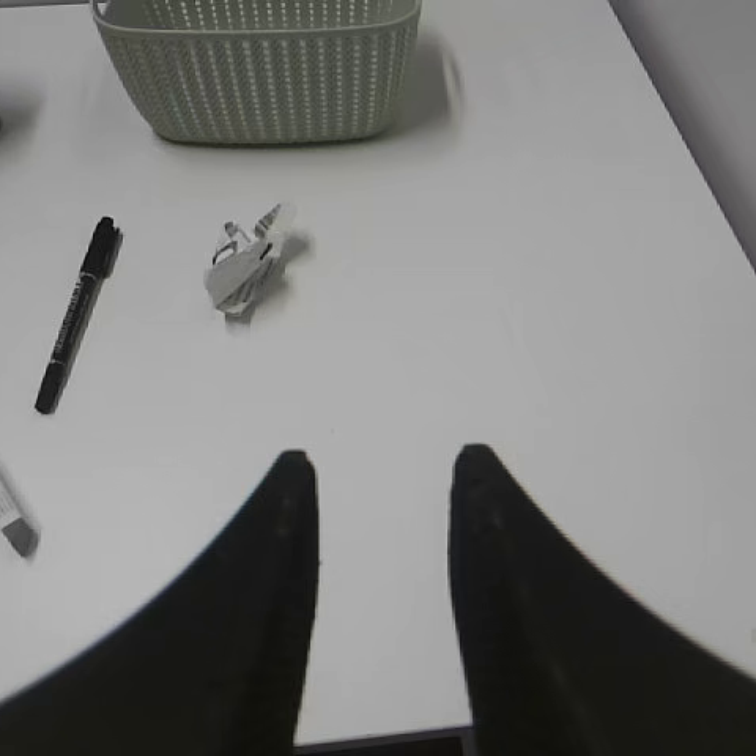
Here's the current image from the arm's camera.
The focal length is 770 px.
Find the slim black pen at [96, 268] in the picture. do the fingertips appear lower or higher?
Lower.

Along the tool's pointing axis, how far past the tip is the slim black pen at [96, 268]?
32.0 centimetres.

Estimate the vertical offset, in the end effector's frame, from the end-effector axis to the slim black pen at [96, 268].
Down 6.6 centimetres.

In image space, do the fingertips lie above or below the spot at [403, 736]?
Above.

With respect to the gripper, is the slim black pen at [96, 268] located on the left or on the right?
Left.

